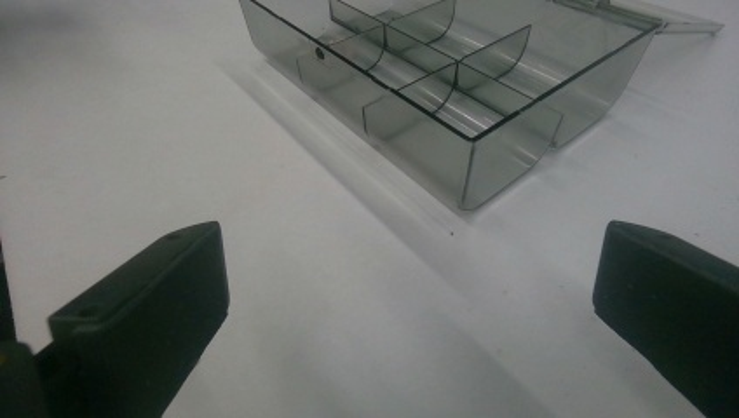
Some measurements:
- Estimate the distance between the camera and the point at <35, 242>.
- 162 mm
- Distance, the point at <393, 284> to the point at <243, 337>?
- 56 mm
- For this image, is the camera closer to the point at <58, 281> or not, when compared with the point at <28, 194>?
- Yes
- 310 mm — is the point at <393, 284> closer than that to the camera?
- Yes
